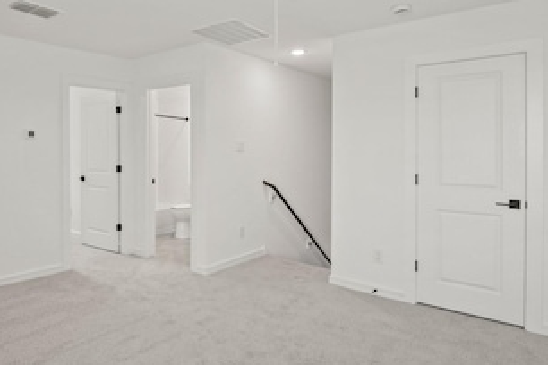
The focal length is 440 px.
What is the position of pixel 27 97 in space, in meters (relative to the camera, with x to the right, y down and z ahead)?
(-2.47, -0.85, 3.94)

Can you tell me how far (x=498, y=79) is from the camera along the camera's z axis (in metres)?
3.70

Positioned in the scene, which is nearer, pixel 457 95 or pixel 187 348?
pixel 187 348

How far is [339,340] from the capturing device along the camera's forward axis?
3.26 meters

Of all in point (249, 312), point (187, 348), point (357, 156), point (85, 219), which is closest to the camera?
point (187, 348)

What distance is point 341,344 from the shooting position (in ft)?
10.5

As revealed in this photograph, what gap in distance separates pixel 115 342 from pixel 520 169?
316cm

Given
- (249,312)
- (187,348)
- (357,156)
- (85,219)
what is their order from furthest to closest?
1. (85,219)
2. (357,156)
3. (249,312)
4. (187,348)

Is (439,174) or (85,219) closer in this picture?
(439,174)

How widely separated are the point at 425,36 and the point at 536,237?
171cm

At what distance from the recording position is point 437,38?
3.86 m

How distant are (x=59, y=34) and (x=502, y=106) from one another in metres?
3.76

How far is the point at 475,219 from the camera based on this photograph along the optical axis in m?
3.89

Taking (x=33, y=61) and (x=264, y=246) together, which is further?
(x=264, y=246)

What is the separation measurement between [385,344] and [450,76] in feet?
6.99

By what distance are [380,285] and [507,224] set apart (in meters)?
1.13

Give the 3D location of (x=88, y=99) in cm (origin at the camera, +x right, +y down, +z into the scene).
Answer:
(-242, -108, 526)

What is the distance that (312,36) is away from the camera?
4.34 metres

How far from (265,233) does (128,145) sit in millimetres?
1988

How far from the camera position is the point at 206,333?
10.5ft

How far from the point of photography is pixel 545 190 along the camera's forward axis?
362cm

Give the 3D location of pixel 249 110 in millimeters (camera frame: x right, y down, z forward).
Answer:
(-332, -874, 5187)

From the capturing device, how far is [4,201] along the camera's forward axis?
382cm
